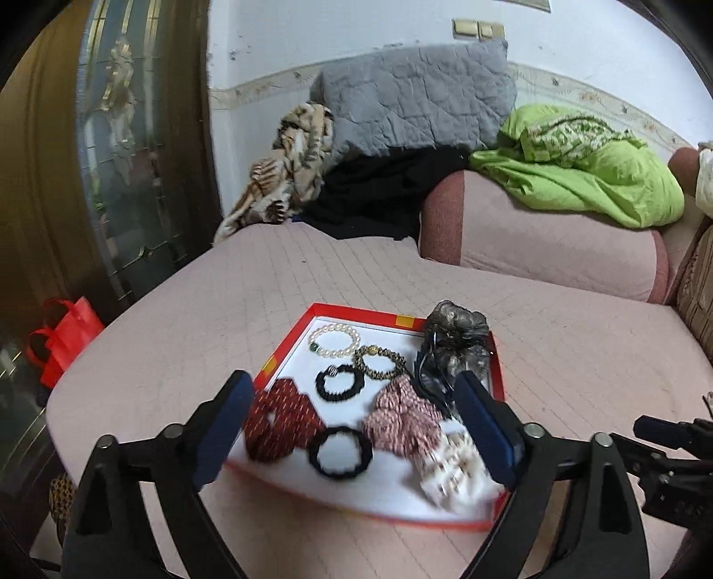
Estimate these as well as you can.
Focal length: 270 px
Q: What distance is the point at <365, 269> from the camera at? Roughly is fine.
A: 0.55 metres
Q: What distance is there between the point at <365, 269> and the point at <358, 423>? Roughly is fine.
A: 0.35 metres
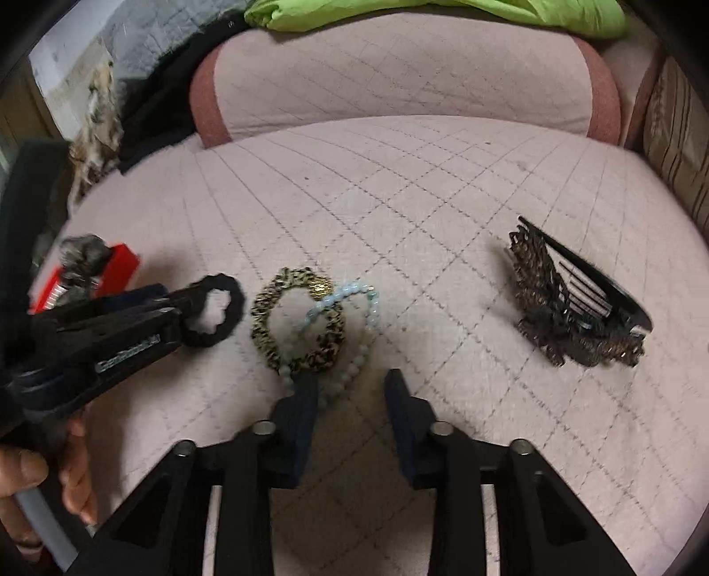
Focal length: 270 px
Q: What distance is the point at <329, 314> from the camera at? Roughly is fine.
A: 0.15 metres
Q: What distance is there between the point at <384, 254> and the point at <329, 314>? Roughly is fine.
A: 0.05 metres
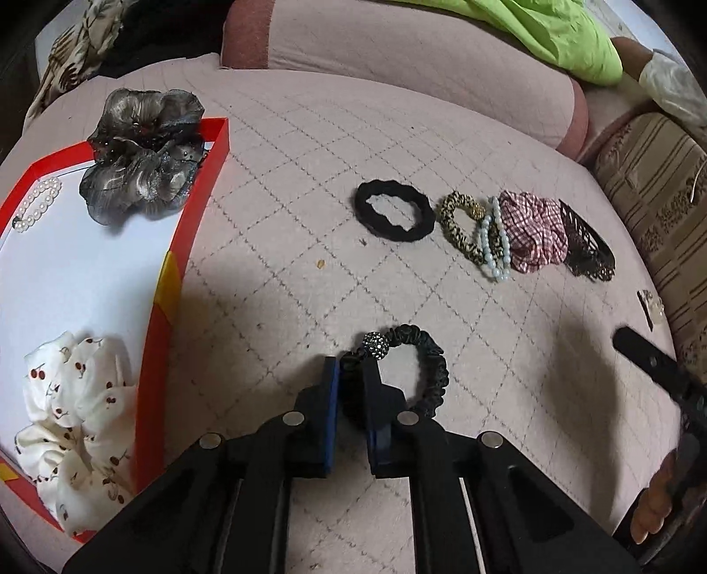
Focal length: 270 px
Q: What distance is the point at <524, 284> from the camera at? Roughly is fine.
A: 0.18 metres
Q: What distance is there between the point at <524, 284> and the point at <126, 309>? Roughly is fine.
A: 0.26 metres
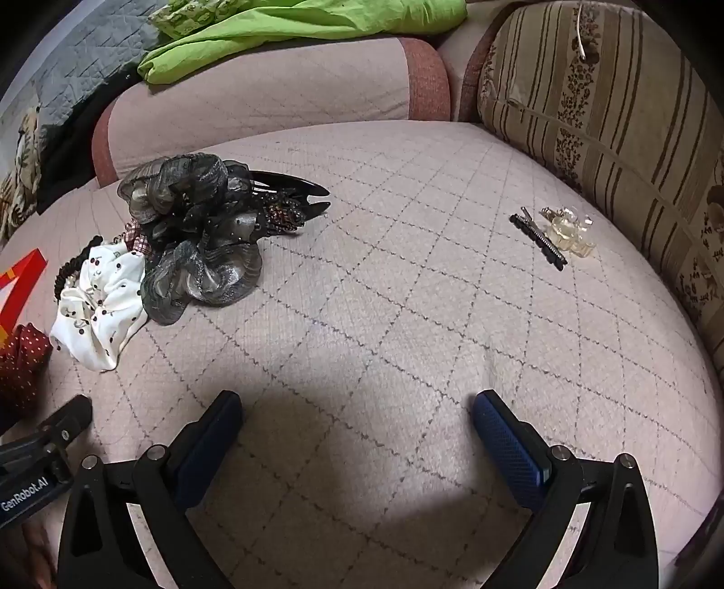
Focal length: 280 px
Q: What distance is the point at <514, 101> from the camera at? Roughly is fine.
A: 0.31 metres
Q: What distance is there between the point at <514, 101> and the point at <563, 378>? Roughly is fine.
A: 0.47 metres
